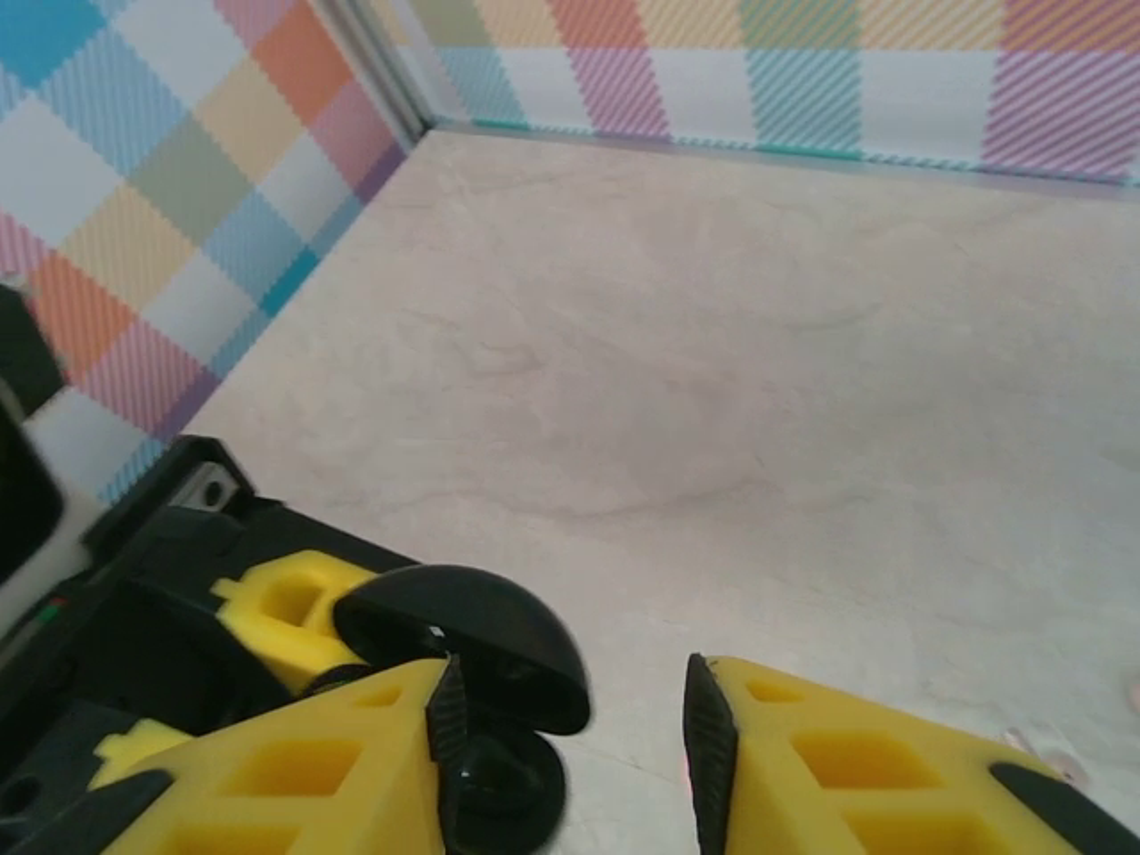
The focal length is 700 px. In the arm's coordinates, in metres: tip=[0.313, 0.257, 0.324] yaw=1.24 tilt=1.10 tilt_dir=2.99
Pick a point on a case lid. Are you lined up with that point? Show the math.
Case lid: pixel (467, 638)
Going straight down, the gripper lands at: (779, 853)
Error right in the picture ~ -0.021 m
Error up in the picture ~ 0.013 m
Picture right, in the arm's axes = (cos(yaw), sin(yaw)) = (cos(1.24), sin(1.24)) = (0.325, 0.946)
Picture up, in the arm's axes = (-sin(yaw), cos(yaw)) = (-0.946, 0.325)
Move = error right * picture right + error up * picture up = -0.021 * (0.325, 0.946) + 0.013 * (-0.946, 0.325) = (-0.019, -0.016) m
New position = tip + move = (0.313, 0.257) + (-0.019, -0.016) = (0.294, 0.241) m
Distance to move = sqrt((-0.019)**2 + (-0.016)**2) = 0.025 m
Lined up (within 0.02 m)? 0.025 >= 0.02, so no
